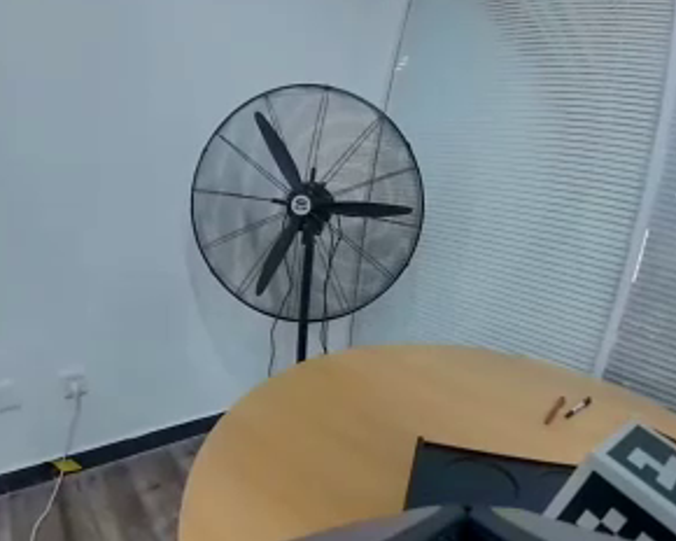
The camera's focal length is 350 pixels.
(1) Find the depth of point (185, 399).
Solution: Approx. 1.49 meters
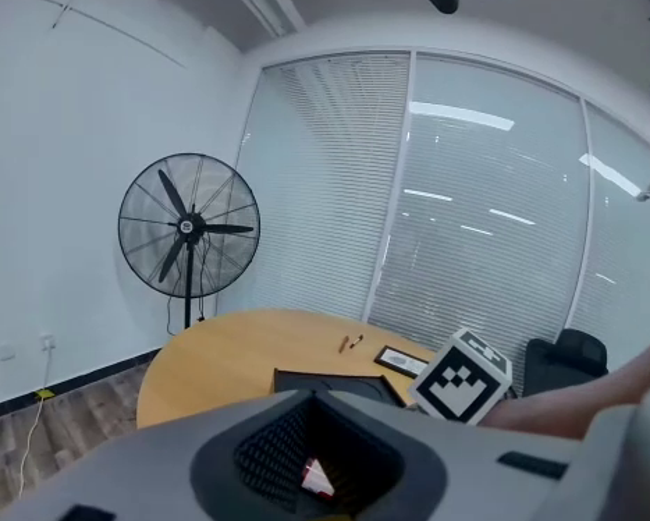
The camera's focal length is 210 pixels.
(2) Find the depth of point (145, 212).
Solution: Approx. 0.87 meters
